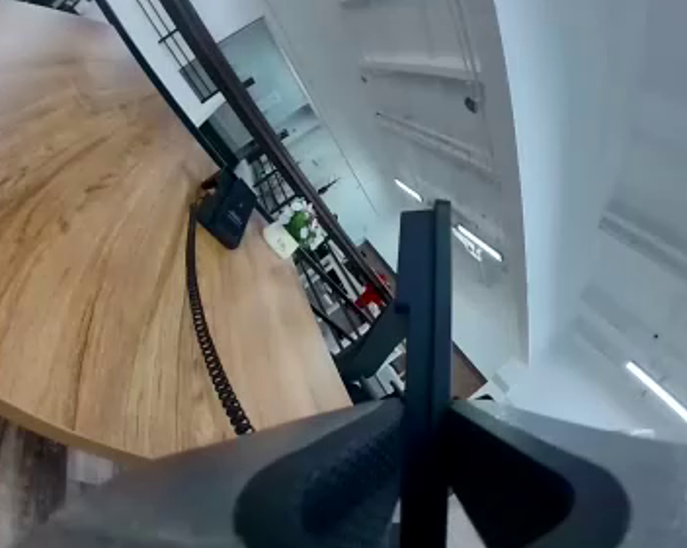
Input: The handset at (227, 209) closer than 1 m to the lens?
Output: yes
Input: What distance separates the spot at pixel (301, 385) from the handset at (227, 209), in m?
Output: roughly 0.41 m
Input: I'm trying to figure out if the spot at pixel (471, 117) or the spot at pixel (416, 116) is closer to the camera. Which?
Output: Pretty sure it's the spot at pixel (471, 117).
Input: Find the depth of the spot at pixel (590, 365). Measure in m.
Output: I'd say 3.60 m.
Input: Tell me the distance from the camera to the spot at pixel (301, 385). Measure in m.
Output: The camera is 0.56 m from the spot at pixel (301, 385).
